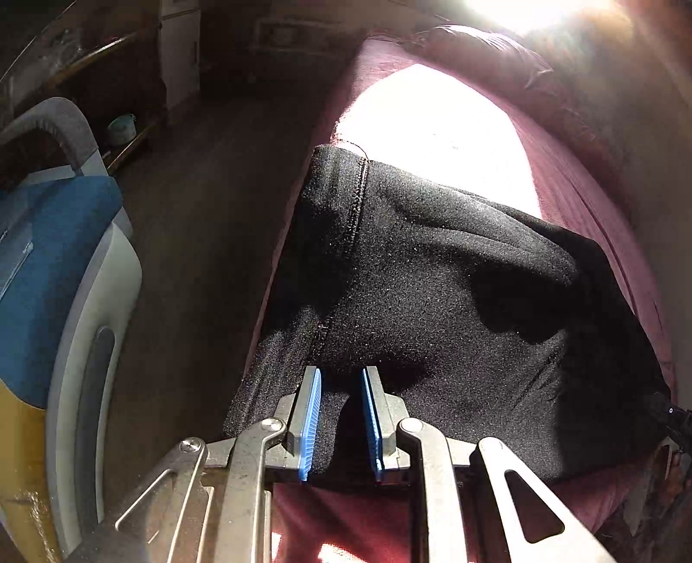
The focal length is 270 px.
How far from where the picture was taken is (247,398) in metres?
0.114

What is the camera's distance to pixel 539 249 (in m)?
0.161

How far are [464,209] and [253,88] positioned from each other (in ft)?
5.410

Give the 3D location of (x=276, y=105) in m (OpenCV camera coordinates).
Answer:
(-0.326, -1.005, 1.068)

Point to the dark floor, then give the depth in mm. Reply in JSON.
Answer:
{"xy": [194, 216], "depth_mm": 727}

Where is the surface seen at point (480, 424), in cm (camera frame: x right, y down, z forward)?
(8.4, 7.3, 13.1)

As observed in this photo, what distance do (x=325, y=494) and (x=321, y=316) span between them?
115 mm

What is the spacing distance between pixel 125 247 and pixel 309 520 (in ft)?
1.726

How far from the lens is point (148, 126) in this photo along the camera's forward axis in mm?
706

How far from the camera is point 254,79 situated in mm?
1111

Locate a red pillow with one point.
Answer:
[497,52]

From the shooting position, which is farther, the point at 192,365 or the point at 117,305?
the point at 192,365

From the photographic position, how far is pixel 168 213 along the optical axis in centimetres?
70.9

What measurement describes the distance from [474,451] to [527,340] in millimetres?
130

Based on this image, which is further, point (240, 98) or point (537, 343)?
point (240, 98)

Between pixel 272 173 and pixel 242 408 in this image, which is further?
pixel 272 173

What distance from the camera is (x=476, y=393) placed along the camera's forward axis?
136 mm

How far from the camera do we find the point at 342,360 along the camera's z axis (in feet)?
0.422

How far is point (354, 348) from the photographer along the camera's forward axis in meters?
0.130
